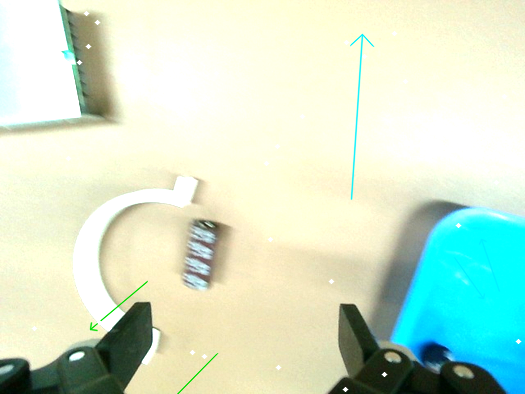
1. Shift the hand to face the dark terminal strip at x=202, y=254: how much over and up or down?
4.8 cm to the left, then 0.1 cm up.
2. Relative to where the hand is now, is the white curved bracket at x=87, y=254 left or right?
Left.
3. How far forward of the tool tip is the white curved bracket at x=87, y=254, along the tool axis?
About 15.0 cm.
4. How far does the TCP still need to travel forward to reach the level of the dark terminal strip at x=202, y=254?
About 13.1 cm.
